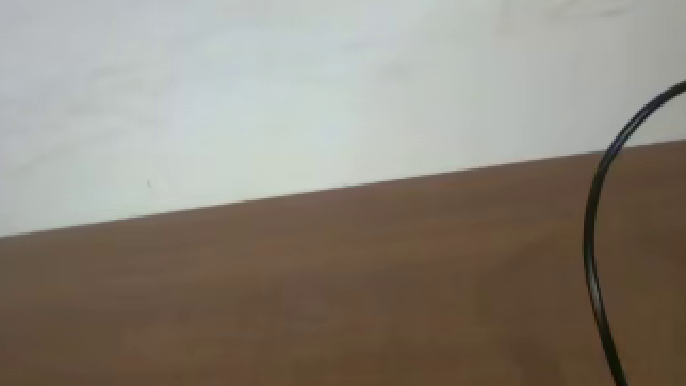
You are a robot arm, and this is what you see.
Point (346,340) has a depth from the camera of 16.9 in.
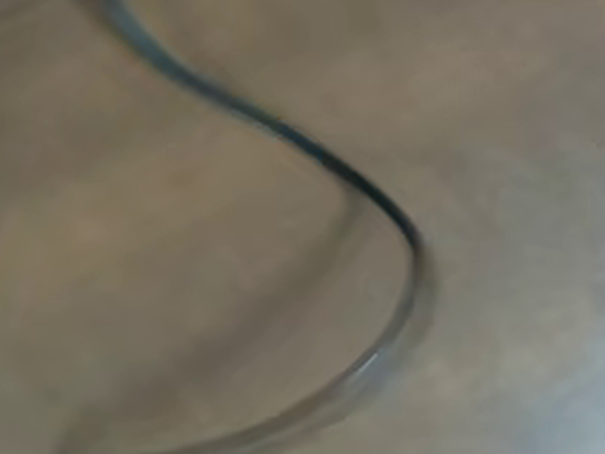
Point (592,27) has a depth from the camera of 12.8 in.
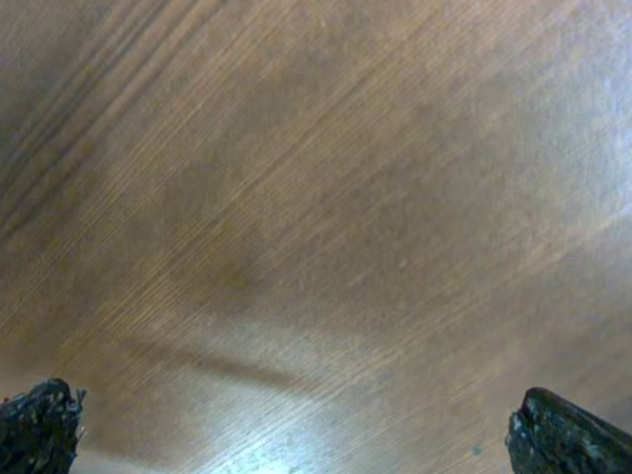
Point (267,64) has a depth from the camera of 8.0 in.
